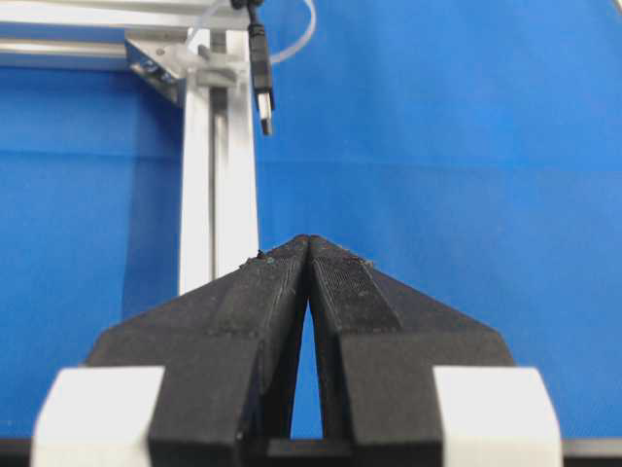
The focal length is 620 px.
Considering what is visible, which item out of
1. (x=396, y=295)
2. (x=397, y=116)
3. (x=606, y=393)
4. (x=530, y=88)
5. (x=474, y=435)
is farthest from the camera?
(x=530, y=88)

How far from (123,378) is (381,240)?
218 mm

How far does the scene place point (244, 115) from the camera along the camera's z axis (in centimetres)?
27.4

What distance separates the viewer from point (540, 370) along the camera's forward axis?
251 mm

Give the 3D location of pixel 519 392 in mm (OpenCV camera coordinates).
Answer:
(23, 17, 65)

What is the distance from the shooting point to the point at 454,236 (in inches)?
11.24

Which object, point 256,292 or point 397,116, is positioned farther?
point 397,116

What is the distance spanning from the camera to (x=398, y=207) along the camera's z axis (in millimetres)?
291

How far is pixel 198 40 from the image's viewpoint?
29.7 cm

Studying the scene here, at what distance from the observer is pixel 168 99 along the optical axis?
0.302 m

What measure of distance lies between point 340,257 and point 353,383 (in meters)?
0.061

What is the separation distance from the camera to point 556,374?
0.823 ft

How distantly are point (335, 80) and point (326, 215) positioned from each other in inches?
3.72

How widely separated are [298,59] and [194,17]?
0.213 feet

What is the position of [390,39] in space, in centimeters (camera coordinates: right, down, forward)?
(5.4, -11.3, 36.8)

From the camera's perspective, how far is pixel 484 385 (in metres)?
0.067

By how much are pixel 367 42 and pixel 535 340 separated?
19.7cm

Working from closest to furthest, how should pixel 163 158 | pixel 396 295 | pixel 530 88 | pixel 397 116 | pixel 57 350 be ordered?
pixel 396 295 → pixel 57 350 → pixel 163 158 → pixel 397 116 → pixel 530 88

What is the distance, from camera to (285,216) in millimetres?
279

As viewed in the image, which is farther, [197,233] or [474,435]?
[197,233]

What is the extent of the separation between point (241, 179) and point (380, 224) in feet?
0.228

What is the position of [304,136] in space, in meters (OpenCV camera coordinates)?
(0.002, -0.047, 0.310)

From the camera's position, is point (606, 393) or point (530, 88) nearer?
point (606, 393)
